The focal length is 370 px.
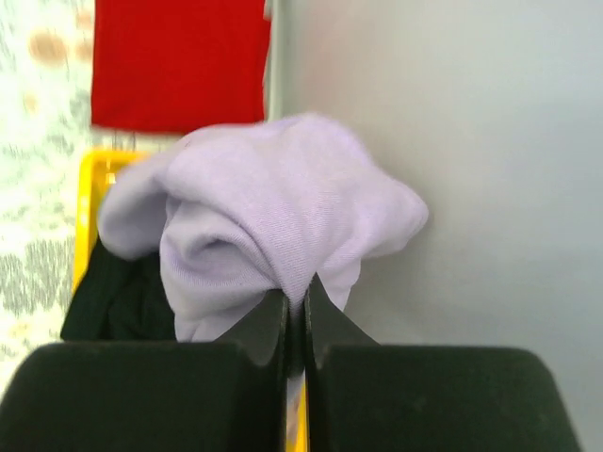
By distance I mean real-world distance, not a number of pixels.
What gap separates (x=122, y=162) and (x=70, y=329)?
168 mm

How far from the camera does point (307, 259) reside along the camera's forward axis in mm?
122

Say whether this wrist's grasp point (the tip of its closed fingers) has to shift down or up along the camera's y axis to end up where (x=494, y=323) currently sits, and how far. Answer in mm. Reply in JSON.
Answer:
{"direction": "down", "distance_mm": 34}

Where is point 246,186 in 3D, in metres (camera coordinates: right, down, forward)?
(-0.019, -0.015, 0.128)

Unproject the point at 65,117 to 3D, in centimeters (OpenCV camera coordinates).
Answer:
(-26.6, -12.7, 41.2)

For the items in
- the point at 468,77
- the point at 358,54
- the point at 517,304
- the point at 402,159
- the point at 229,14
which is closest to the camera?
the point at 517,304

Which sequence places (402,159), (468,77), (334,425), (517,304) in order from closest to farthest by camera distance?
(334,425)
(517,304)
(468,77)
(402,159)

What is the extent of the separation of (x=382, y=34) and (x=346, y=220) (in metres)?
0.244

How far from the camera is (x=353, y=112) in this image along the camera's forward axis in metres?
0.361

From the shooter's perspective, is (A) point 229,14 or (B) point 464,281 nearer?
(B) point 464,281

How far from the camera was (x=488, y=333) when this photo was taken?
0.212 meters

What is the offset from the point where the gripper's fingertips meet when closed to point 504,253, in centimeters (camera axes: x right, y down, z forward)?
(11.3, -0.6, 5.4)

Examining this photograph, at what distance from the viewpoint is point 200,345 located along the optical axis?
1.34 inches

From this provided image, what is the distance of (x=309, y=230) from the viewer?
4.97 inches

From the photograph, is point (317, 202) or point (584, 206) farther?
point (584, 206)

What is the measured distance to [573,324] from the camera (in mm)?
169

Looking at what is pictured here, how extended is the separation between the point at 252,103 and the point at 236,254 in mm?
388

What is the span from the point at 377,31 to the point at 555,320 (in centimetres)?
27.0

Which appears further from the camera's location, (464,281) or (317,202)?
(464,281)

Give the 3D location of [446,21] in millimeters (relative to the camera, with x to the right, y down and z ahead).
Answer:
(97, -141, 247)

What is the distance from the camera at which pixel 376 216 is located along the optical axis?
6.28 inches

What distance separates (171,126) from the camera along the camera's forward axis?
437 mm

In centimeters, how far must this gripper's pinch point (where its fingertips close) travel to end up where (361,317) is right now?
21.0

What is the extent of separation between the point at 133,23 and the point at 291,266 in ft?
1.445

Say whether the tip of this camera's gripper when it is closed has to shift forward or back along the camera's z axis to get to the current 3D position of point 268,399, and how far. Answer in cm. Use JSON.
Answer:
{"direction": "back", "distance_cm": 9.7}

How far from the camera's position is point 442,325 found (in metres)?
0.246

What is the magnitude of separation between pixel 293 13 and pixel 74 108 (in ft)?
1.034
